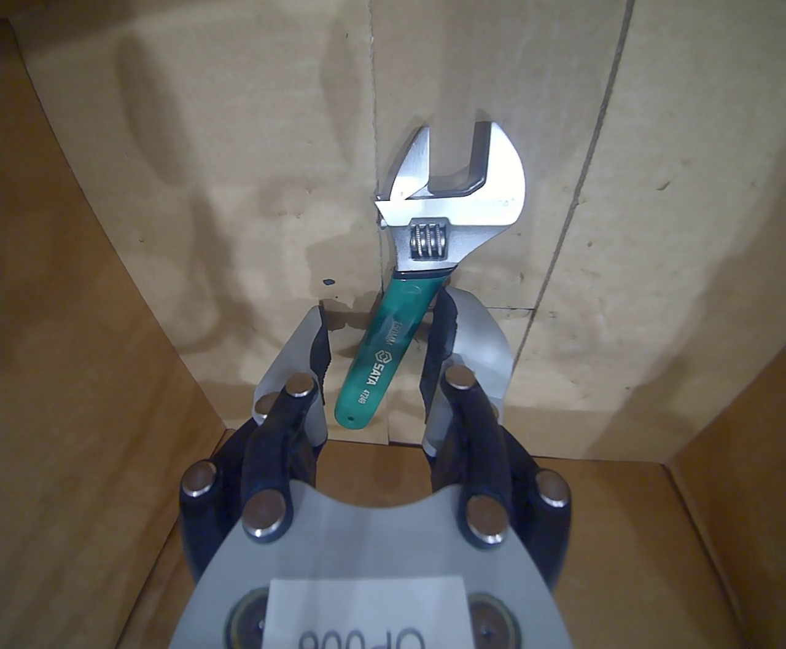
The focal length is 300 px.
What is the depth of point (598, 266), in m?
0.100
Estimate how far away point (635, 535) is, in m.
0.145
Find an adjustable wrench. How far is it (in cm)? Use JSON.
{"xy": [443, 228], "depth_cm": 9.2}
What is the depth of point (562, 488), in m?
0.065
